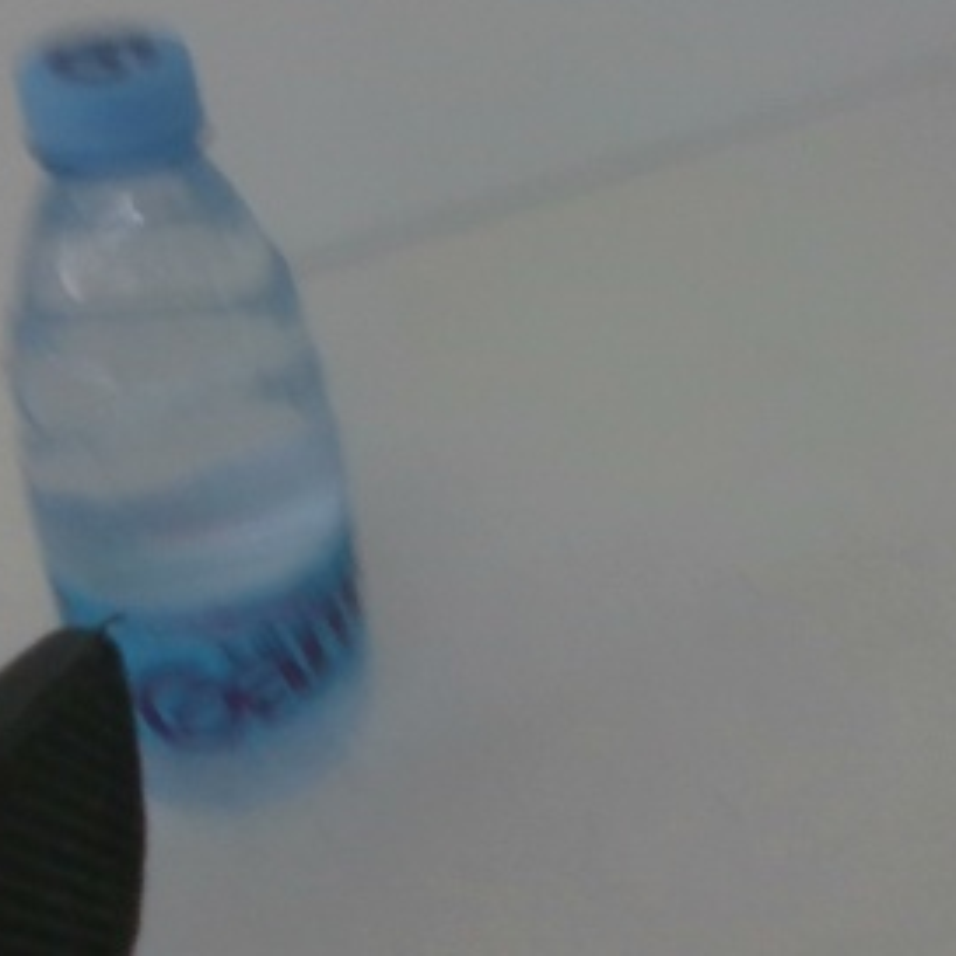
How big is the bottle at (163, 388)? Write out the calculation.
Real size ≈ 15.3 cm
Edges: (75, 34), (250, 737)
Size in the image = √((250 - 75)² + (737 - 34)²) = 724 px
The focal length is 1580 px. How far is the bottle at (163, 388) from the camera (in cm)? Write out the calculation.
Distance = focal length · real size / size in the image = 1580 · 15.3 / 724 = 33.4 cm
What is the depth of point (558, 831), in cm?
34.6
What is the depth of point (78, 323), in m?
0.293
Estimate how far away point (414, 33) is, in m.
0.545
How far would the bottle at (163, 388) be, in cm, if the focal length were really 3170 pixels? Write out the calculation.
Distance = focal length · real size / size in the image = 3170 · 15.3 / 724 = 67.0 cm
